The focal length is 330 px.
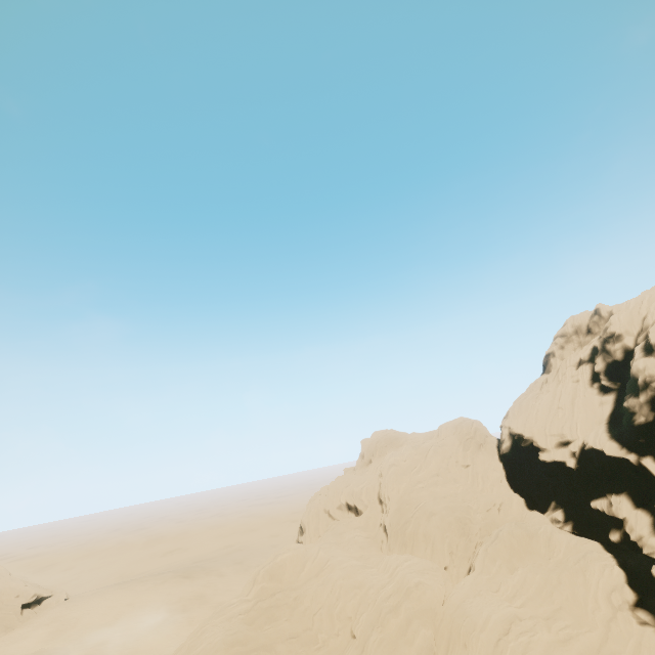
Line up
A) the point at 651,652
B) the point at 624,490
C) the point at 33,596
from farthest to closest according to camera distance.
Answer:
the point at 33,596
the point at 624,490
the point at 651,652

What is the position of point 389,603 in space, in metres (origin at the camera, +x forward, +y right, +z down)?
(34.62, 6.55, 29.16)

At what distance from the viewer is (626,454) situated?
34.8m

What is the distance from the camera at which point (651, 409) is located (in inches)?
1286

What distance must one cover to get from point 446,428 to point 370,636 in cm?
3699

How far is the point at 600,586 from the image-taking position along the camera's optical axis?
1297 inches

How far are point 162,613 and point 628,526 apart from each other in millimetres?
70023

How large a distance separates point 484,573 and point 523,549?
5742 millimetres

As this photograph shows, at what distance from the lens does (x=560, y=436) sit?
4438cm

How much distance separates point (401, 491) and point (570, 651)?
24.7 metres

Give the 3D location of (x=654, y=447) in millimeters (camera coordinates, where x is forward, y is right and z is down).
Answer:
(32656, 32605, 11991)

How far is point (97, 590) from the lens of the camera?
66.5 meters

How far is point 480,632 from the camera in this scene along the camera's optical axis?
30375 millimetres

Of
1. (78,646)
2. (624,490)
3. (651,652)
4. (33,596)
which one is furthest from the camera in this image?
(33,596)

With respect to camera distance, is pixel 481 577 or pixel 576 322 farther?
pixel 576 322

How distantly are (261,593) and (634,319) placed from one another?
55770 mm

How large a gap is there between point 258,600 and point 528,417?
4417 centimetres

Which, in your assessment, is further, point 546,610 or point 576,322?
point 576,322

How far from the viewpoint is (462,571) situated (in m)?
41.5

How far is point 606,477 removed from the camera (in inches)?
1510

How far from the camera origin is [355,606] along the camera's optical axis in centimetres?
3578

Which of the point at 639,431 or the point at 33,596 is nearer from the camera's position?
the point at 639,431

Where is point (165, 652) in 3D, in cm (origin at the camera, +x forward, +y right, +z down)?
(4847, -2401, 4809)
